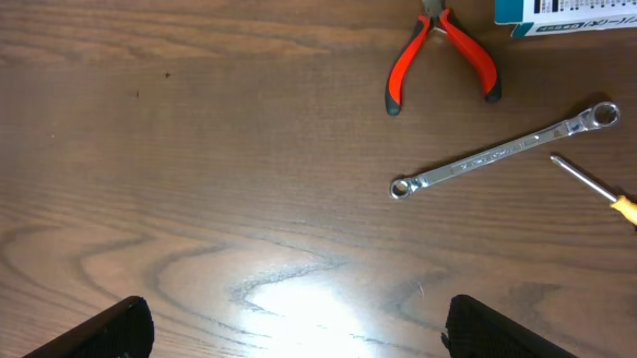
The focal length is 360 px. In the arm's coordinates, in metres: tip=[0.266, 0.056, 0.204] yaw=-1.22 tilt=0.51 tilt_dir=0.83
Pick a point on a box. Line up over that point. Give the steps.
Box: at (542, 16)
Spot straight below the gripper: (356, 240)
Error right in the picture ≈ 0.131 m
Error up in the picture ≈ 0.164 m
Picture right, in the arm's axes = (cos(yaw), sin(yaw)) = (cos(-1.22), sin(-1.22)) = (0.344, -0.939)
Picture up, in the arm's axes = (-sin(yaw), cos(yaw)) = (0.939, 0.344)
Move = error right × picture right + error up × picture up = 0.131 × (0.344, -0.939) + 0.164 × (0.939, 0.344) = (0.199, -0.067) m
New position = tip + move = (0.266, 0.056) + (0.199, -0.067) = (0.465, -0.011) m
Distance to move = √(0.199² + (-0.067)²) = 0.210 m
Already lined up (within 0.02 m)? 0.210 ≥ 0.02, so no
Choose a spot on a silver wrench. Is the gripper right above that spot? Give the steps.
Silver wrench: at (598, 118)
Spot straight below the gripper: (356, 240)
Error right in the picture ≈ 0.176 m
Error up in the picture ≈ 0.096 m
Picture right, in the arm's axes = (cos(yaw), sin(yaw)) = (cos(-1.22), sin(-1.22)) = (0.344, -0.939)
Picture up, in the arm's axes = (-sin(yaw), cos(yaw)) = (0.939, 0.344)
Move = error right × picture right + error up × picture up = 0.176 × (0.344, -0.939) + 0.096 × (0.939, 0.344) = (0.151, -0.132) m
New position = tip + move = (0.266, 0.056) + (0.151, -0.132) = (0.417, -0.076) m
Distance to move = √(0.151² + (-0.132)²) = 0.201 m
Lined up (within 0.02 m)? 0.201 ≥ 0.02, so no
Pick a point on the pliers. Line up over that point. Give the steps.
Pliers: at (401, 66)
Spot straight below the gripper: (356, 240)
Error right in the picture ≈ 0.036 m
Error up in the picture ≈ 0.141 m
Picture right, in the arm's axes = (cos(yaw), sin(yaw)) = (cos(-1.22), sin(-1.22)) = (0.344, -0.939)
Picture up, in the arm's axes = (-sin(yaw), cos(yaw)) = (0.939, 0.344)
Move = error right × picture right + error up × picture up = 0.036 × (0.344, -0.939) + 0.141 × (0.939, 0.344) = (0.145, 0.015) m
New position = tip + move = (0.266, 0.056) + (0.145, 0.015) = (0.411, 0.071) m
Distance to move = √(0.145² + 0.015²) = 0.146 m
Already lined up (within 0.02 m)? 0.146 ≥ 0.02, so no
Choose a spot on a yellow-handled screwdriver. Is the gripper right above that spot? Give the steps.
Yellow-handled screwdriver: at (629, 209)
Spot straight below the gripper: (356, 240)
Error right in the picture ≈ 0.192 m
Error up in the picture ≈ 0.029 m
Picture right, in the arm's axes = (cos(yaw), sin(yaw)) = (cos(-1.22), sin(-1.22)) = (0.344, -0.939)
Picture up, in the arm's axes = (-sin(yaw), cos(yaw)) = (0.939, 0.344)
Move = error right × picture right + error up × picture up = 0.192 × (0.344, -0.939) + 0.029 × (0.939, 0.344) = (0.093, -0.170) m
New position = tip + move = (0.266, 0.056) + (0.093, -0.170) = (0.359, -0.114) m
Distance to move = √(0.093² + (-0.170)²) = 0.194 m
Lined up (within 0.02 m)? 0.194 ≥ 0.02, so no
